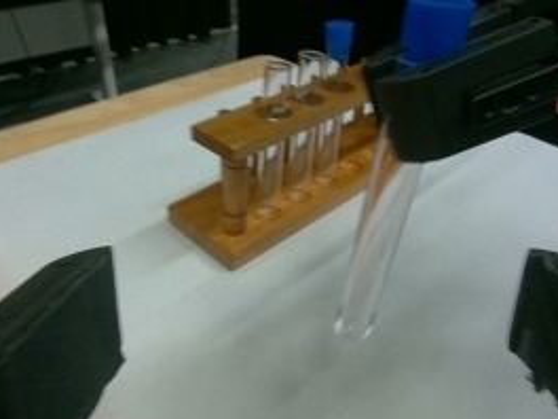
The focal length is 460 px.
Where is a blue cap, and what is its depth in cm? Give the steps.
Pixel: (449, 26)
Opposite edges: (402, 32), (466, 32)
Size in pixels = 466 - 402 = 64 px
Real size ≈ 1.5 cm
Depth = focal length × real size / size in pixels = 460 × 1.5 / 64 = 10.8 cm
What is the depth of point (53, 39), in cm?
155.3
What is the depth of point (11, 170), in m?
0.357
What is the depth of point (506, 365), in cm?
24.5
